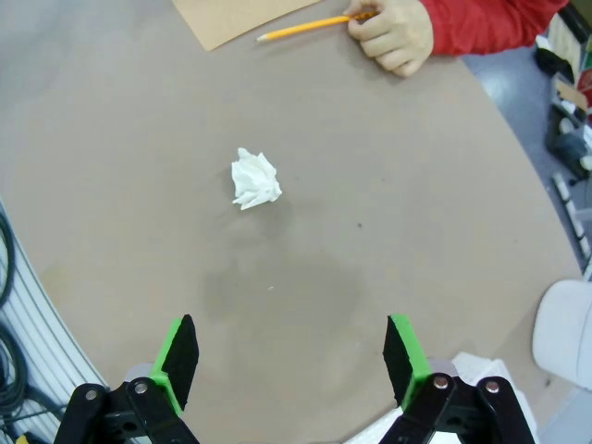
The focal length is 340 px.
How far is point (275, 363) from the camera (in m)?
0.339
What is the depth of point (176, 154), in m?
0.338
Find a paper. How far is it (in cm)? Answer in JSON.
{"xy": [253, 173], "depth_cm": 32.3}
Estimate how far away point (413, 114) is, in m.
0.360
